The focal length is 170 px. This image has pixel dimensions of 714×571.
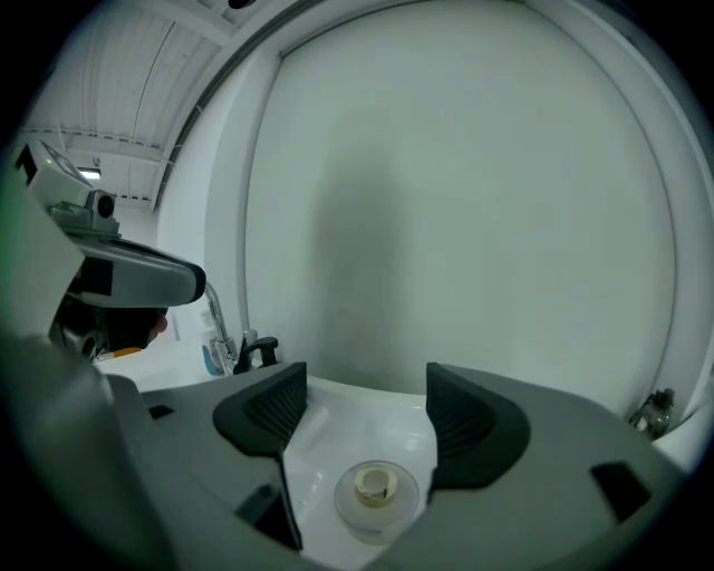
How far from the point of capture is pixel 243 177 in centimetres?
51.6

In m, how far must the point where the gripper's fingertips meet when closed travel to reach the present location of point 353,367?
0.342

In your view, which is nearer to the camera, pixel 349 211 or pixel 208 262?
pixel 349 211

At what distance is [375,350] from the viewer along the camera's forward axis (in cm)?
37.9

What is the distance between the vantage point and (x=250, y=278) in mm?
543

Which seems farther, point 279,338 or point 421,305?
point 279,338

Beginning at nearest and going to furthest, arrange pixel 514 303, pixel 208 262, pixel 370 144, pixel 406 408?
pixel 406 408
pixel 514 303
pixel 370 144
pixel 208 262

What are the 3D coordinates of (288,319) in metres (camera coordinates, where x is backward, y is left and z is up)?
(-0.482, 0.213, -0.110)

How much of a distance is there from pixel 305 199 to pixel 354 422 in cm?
52.1

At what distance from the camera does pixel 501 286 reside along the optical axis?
0.265 m

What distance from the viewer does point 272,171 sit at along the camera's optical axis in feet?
1.571

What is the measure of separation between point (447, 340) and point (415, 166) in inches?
14.71

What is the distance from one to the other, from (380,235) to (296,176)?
33.1cm

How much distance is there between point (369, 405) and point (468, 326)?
0.774 ft

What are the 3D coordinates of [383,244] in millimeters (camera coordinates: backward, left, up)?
(-354, -52, 83)

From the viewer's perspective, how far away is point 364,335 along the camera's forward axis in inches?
15.30

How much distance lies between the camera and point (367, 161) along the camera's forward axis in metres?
0.350

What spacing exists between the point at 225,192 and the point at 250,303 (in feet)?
1.367

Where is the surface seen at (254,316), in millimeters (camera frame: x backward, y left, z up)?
(-547, 376, -120)

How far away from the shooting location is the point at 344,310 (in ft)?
1.327

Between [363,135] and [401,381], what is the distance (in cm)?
61.6

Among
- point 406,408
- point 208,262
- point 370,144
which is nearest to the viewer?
point 406,408

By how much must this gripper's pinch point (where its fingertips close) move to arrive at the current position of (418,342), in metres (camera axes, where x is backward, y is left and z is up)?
(-0.232, -0.136, -0.075)

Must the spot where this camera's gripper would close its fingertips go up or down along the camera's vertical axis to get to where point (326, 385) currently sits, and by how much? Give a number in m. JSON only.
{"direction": "down", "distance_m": 0.113}

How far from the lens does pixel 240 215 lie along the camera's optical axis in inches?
20.67

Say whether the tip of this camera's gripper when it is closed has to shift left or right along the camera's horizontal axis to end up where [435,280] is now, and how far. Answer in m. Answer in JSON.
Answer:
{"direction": "right", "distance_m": 0.159}

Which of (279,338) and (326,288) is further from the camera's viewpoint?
(279,338)
